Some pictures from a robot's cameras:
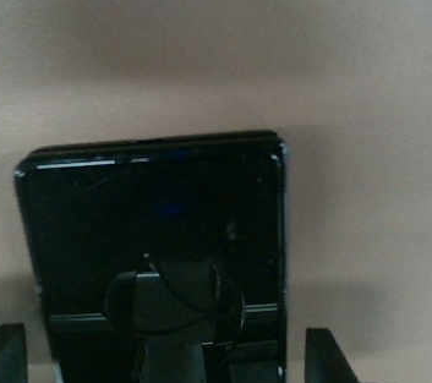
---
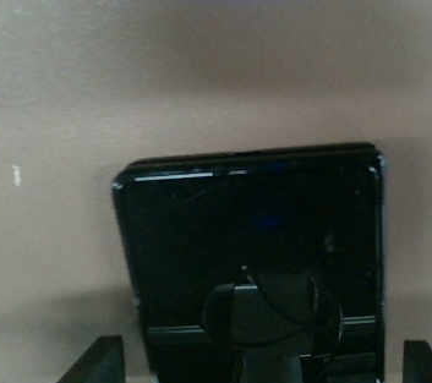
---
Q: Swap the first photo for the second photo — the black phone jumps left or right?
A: right
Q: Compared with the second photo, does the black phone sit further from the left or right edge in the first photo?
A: right
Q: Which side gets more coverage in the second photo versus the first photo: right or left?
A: left
